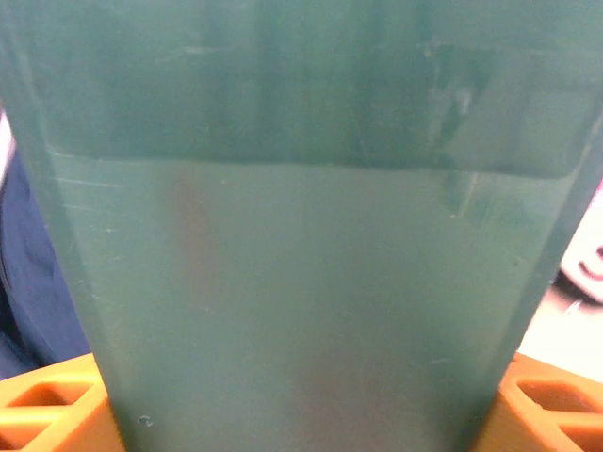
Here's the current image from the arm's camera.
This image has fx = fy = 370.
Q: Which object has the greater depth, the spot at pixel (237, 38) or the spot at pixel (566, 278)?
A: spot at pixel (566, 278)
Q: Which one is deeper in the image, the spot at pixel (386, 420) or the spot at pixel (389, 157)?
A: spot at pixel (386, 420)
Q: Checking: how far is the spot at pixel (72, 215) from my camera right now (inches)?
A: 1.9
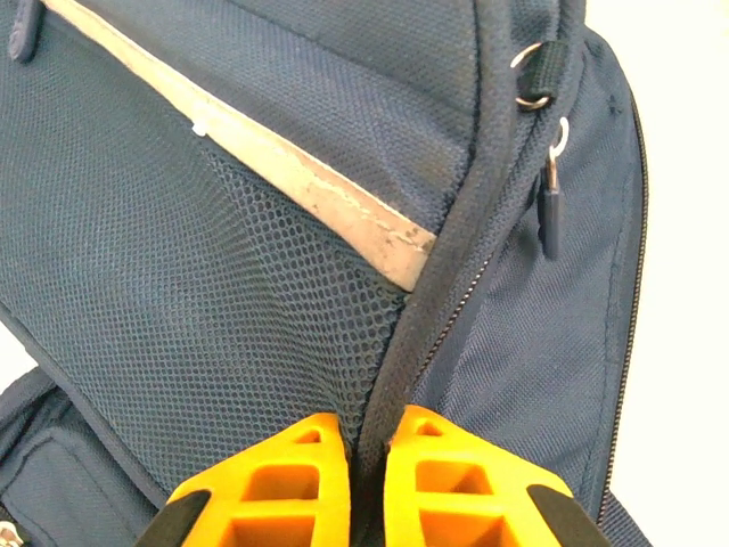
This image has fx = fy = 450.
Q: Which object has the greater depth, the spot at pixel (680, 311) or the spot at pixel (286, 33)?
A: spot at pixel (680, 311)
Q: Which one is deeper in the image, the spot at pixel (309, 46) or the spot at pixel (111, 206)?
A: spot at pixel (111, 206)
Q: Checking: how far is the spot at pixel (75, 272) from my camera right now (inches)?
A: 5.6
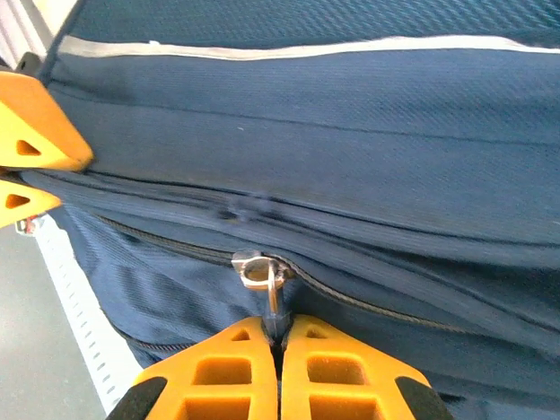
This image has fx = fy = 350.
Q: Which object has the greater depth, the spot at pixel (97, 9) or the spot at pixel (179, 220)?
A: spot at pixel (97, 9)
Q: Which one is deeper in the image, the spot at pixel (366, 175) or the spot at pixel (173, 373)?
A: spot at pixel (366, 175)
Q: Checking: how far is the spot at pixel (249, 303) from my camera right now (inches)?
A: 3.8
